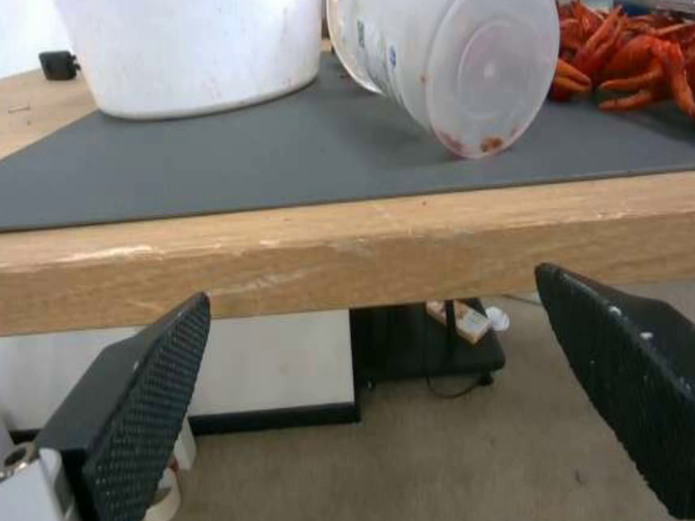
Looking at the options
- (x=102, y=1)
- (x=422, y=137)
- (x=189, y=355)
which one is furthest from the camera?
(x=102, y=1)

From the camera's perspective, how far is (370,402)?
3.608ft

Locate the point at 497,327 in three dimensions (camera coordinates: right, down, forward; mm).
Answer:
(489, 164, 1285)

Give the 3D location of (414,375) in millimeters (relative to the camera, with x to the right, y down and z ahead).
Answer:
(186, 239, 1091)

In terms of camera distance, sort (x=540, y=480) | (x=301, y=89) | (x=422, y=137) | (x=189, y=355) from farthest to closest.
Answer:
(x=540, y=480) → (x=301, y=89) → (x=422, y=137) → (x=189, y=355)

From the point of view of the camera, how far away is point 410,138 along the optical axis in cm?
19.6

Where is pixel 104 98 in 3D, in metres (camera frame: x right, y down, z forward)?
(-0.176, -0.088, 0.275)

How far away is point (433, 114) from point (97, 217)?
0.139 meters

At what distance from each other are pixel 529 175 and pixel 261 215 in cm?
10.3

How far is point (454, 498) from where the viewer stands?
904mm

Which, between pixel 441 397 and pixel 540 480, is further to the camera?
pixel 441 397

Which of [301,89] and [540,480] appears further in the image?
[540,480]

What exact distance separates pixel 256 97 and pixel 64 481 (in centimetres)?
24.1

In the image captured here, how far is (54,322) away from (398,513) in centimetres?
88.0

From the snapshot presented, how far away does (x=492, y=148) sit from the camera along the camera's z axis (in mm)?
169

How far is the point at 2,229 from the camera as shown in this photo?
0.153 meters

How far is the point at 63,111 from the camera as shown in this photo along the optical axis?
12.89 inches

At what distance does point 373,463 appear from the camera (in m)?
0.969

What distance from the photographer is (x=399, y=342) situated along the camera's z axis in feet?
3.832

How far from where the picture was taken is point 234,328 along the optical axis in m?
0.969

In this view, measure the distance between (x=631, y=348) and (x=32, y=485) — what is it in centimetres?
11.1

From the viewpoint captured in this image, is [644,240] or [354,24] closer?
[644,240]

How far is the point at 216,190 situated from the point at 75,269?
0.188 feet
